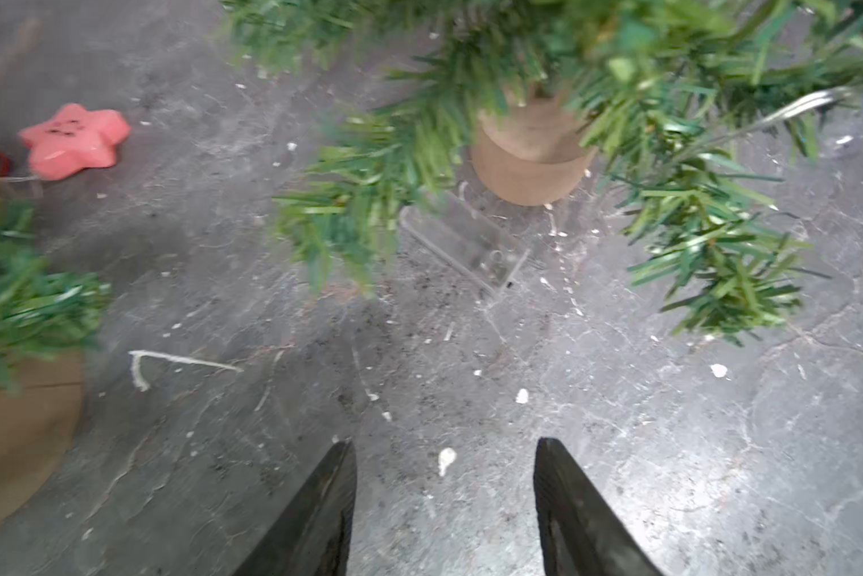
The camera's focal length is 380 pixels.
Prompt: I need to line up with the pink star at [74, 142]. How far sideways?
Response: 9.9 in left

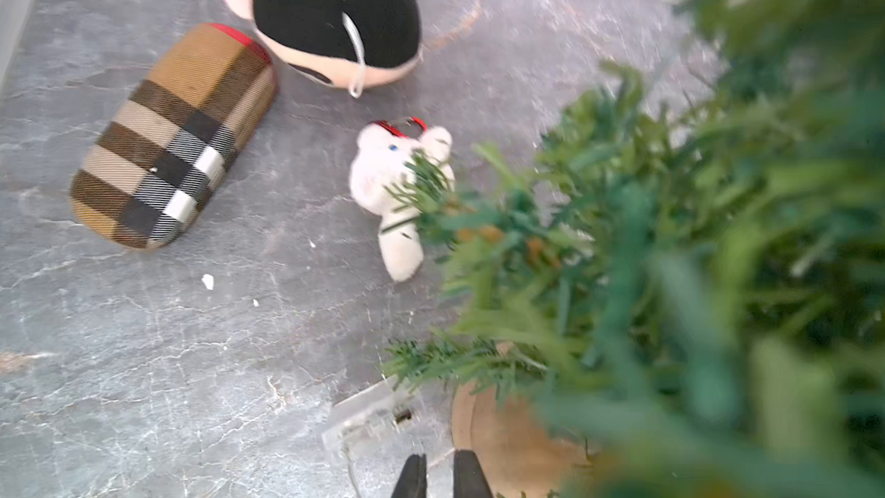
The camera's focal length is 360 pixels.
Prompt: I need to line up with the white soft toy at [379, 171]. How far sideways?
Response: 1.6 in left

